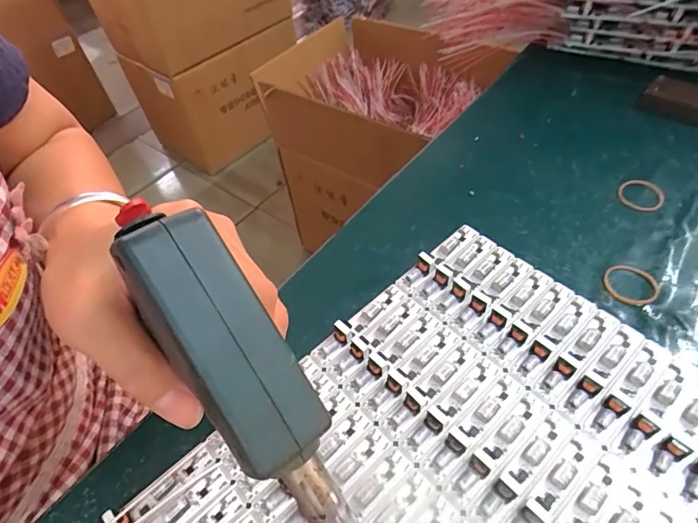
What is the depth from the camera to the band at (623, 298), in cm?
28.8
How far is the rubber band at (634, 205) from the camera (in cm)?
33.7
